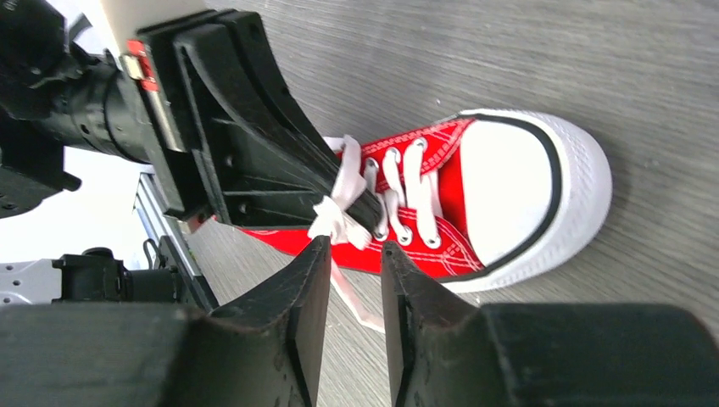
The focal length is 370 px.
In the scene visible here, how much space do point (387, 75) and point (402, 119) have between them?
37 millimetres

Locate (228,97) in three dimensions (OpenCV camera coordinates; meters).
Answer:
(-0.057, -0.046, 0.156)

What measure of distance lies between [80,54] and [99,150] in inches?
1.96

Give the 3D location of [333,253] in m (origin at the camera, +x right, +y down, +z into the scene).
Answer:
(-0.018, 0.031, 0.232)

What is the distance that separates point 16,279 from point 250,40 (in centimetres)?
39.3

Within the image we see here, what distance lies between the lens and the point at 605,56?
167 mm

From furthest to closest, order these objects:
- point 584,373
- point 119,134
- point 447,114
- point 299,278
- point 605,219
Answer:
point 447,114 > point 119,134 > point 605,219 > point 299,278 > point 584,373

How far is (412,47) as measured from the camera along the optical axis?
248 millimetres

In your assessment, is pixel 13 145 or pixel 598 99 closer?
pixel 598 99

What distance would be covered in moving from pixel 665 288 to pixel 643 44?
0.341 feet

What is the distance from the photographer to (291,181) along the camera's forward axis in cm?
18.9

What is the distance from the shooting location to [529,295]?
18.4cm

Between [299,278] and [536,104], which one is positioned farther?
[536,104]

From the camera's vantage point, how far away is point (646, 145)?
6.06 inches

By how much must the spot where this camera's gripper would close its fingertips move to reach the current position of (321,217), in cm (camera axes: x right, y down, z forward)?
(-1.6, -1.1, 2.7)

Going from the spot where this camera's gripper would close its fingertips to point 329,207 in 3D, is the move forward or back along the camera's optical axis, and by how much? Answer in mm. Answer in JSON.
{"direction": "forward", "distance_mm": 26}

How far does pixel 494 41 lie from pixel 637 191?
109 millimetres

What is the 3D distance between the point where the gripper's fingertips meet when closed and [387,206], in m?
0.051

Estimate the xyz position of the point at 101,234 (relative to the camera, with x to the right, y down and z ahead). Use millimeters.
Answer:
(-514, 58, 717)

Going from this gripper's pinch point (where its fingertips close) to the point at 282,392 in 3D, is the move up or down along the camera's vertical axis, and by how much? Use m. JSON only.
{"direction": "down", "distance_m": 0.017}

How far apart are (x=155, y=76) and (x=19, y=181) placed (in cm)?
12.6

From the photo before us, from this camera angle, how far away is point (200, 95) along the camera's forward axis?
15.9cm

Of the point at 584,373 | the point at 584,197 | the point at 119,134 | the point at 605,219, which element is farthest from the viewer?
the point at 119,134

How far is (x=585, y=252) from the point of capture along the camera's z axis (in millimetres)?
168

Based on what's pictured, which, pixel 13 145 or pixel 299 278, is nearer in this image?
pixel 299 278

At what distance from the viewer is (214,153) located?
0.174 metres

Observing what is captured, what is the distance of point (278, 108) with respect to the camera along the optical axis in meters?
0.180
